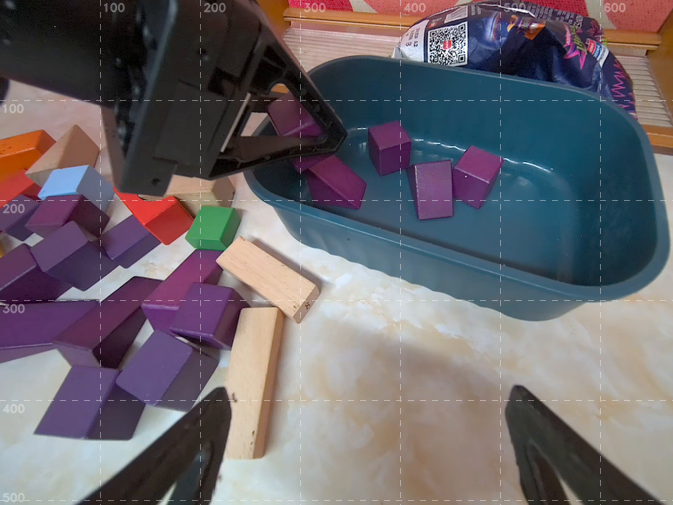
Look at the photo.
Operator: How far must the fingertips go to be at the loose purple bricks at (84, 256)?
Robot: 0.232 meters, roughly.
